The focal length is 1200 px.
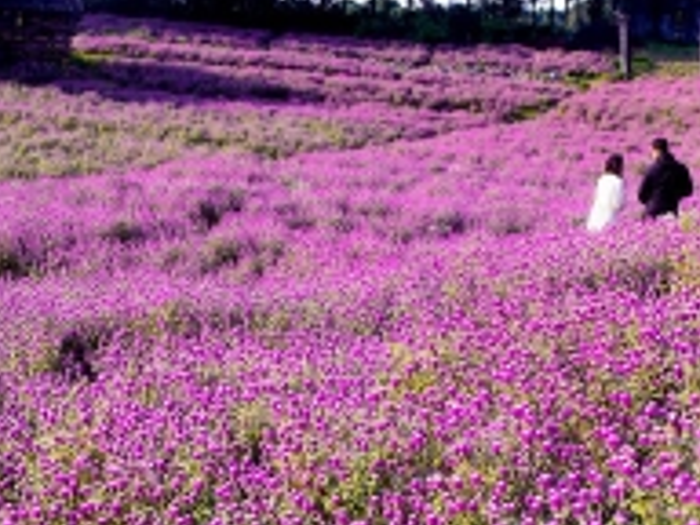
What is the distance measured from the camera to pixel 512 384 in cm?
619

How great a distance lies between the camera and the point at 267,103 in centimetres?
3704

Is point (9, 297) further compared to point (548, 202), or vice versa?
point (548, 202)

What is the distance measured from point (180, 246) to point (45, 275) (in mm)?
1709

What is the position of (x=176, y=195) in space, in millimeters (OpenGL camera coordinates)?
(-2670, 1046, -19645)

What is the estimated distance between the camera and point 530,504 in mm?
4850

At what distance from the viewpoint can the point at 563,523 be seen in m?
4.74

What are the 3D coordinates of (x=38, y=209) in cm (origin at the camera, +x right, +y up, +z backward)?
(-439, 73, -1807)

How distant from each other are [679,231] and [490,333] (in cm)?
323

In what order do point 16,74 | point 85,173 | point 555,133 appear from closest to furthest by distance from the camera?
point 85,173 < point 555,133 < point 16,74

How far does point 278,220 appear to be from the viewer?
58.2 feet

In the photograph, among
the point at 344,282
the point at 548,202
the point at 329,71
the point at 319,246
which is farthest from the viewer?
the point at 329,71

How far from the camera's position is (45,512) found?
5682mm

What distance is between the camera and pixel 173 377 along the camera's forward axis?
8065 mm

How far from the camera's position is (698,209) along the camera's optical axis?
1191cm

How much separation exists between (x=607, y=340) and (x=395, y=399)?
1.25m

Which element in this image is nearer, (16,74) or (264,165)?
(264,165)

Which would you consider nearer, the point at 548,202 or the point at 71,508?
the point at 71,508

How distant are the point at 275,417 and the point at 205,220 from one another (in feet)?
40.4

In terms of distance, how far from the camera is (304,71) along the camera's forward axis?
45.2 metres

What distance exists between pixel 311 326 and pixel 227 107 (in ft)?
84.0

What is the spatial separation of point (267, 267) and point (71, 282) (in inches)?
94.8

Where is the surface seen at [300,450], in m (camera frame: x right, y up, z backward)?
(-0.22, -0.90, -5.80)
